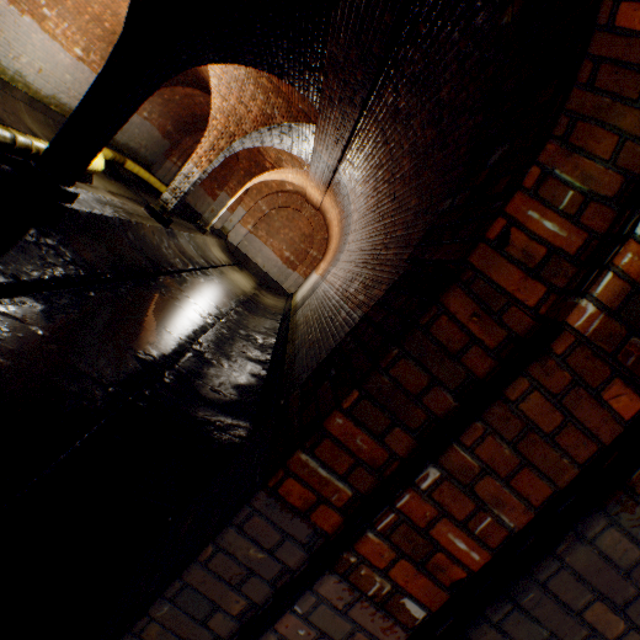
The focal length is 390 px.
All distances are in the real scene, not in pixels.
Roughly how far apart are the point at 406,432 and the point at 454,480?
21cm

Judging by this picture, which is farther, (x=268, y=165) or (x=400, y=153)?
(x=268, y=165)

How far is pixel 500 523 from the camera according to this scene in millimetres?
1245

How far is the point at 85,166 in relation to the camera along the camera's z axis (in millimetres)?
6158

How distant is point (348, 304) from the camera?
6.24m

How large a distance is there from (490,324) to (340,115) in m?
6.86

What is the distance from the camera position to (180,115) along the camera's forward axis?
17.7 m

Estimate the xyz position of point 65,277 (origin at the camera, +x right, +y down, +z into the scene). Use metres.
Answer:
(-3.32, -0.56, 5.04)

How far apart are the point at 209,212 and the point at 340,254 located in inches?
249

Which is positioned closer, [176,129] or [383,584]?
[383,584]

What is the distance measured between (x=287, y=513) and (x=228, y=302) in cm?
1051

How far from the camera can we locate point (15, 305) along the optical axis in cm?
402

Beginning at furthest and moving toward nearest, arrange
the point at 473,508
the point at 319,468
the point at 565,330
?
the point at 319,468, the point at 473,508, the point at 565,330

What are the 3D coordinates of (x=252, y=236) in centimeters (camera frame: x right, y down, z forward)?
(-361, -445, 2089)

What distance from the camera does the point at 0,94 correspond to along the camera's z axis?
954cm

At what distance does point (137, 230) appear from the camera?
8.74m

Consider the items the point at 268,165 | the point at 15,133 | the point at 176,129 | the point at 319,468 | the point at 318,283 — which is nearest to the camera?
the point at 319,468

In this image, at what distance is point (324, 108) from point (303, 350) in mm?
4562

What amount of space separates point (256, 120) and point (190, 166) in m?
2.24

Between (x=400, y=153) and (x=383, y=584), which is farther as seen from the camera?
(x=400, y=153)

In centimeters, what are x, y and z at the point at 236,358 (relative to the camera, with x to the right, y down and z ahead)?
(-154, 70, 719)

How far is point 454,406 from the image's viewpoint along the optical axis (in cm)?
133

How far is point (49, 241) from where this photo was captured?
5.36m
